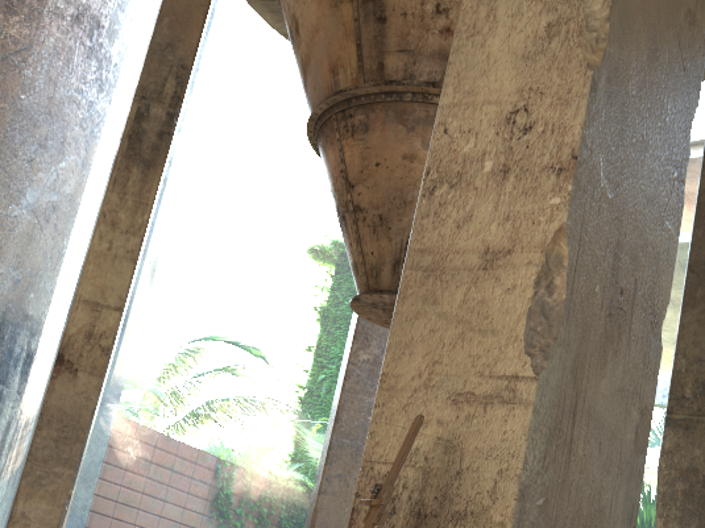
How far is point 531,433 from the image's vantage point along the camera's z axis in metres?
3.81

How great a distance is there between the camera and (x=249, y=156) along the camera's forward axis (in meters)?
25.7

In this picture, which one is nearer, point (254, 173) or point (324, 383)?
point (254, 173)

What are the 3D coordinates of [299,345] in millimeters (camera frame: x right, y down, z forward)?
(-1081, 1683, 23666)

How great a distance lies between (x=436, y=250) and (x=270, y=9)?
19.9 feet

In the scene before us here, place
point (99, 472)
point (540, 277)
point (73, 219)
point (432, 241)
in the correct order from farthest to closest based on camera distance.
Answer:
point (99, 472), point (73, 219), point (432, 241), point (540, 277)

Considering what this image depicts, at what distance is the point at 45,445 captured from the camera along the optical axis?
7.11 meters

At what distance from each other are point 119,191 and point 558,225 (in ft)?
14.1

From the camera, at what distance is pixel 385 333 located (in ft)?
32.6

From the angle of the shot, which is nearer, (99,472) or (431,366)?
(431,366)

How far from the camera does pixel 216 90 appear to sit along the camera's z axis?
26564 millimetres

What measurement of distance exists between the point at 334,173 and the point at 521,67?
3.79 m

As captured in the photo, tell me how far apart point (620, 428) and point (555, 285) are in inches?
30.1

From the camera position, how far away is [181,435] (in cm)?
3785

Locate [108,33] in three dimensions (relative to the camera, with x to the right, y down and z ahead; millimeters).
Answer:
(-2344, -2207, 11251)

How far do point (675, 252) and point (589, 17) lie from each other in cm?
116

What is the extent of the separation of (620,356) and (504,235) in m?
0.73

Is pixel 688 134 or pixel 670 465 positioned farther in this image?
pixel 670 465

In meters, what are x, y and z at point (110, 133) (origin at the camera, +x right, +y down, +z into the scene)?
(-2.43, -1.30, 11.65)

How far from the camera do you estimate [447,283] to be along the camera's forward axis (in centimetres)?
420

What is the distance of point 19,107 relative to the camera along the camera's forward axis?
1016 centimetres

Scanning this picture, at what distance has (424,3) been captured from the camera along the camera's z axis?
297 inches

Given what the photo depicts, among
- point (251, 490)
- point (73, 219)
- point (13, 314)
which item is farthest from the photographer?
point (251, 490)
